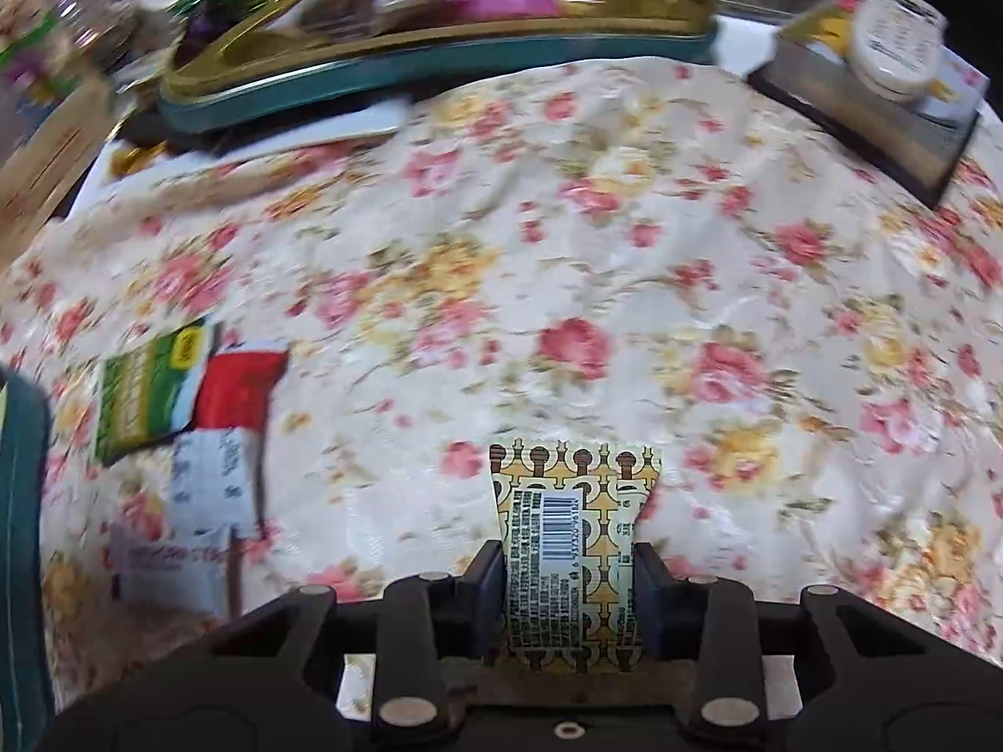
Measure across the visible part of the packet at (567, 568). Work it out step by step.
True size ≈ 5.8 cm
Endpoints: (562, 671), (575, 444)
Size in pixels = √((575 − 562)² + (671 − 444)²) = 227 px
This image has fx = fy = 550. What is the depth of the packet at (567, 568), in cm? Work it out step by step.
Distance from the camera = focal length × true size ÷ size in pixels = 550 × 5.8 ÷ 227 = 14.1 cm
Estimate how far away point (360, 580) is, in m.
0.16
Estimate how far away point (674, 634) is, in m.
0.09
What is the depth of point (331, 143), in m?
0.21
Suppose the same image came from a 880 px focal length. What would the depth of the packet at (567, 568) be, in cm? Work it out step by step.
Distance from the camera = focal length × true size ÷ size in pixels = 880 × 5.8 ÷ 227 = 22.5 cm
